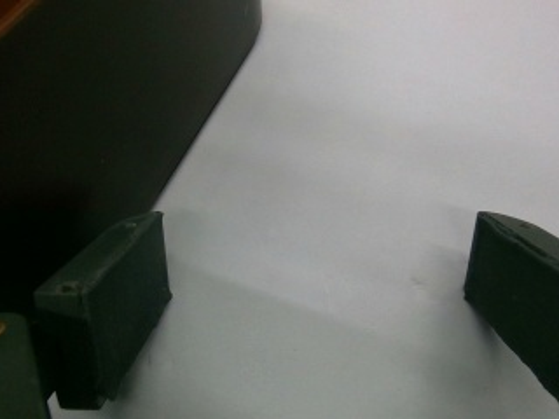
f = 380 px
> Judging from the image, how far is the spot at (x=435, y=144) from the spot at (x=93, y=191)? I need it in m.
0.137
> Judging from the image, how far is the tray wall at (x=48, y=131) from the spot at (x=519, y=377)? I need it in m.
0.160
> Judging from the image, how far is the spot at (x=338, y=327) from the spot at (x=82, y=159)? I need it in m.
0.099
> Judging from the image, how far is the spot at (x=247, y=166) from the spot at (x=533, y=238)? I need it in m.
0.111
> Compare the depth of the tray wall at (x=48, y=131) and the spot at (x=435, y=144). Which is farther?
spot at (x=435, y=144)
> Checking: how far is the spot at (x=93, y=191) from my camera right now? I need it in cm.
12.3
